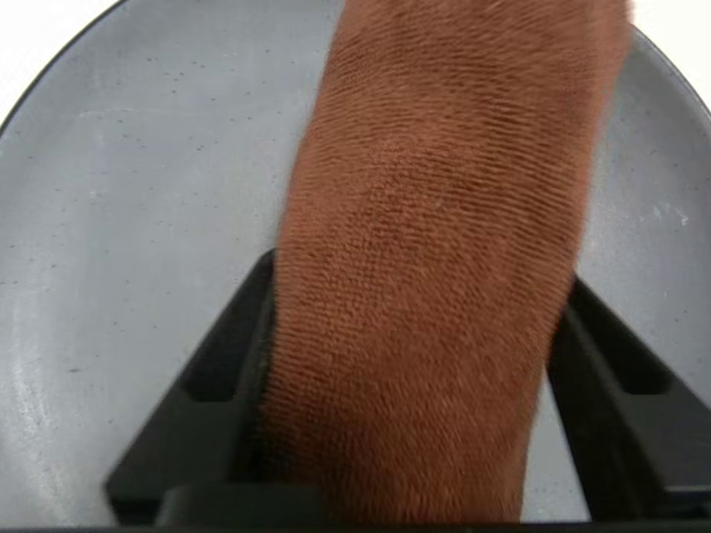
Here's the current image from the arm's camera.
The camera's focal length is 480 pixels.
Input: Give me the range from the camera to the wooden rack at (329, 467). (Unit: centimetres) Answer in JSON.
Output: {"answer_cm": null}
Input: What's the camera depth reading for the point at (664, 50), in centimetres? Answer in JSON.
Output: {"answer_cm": 15.8}
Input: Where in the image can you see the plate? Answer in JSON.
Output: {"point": [118, 184]}
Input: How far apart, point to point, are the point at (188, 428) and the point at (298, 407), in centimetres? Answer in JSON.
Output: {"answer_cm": 2.5}
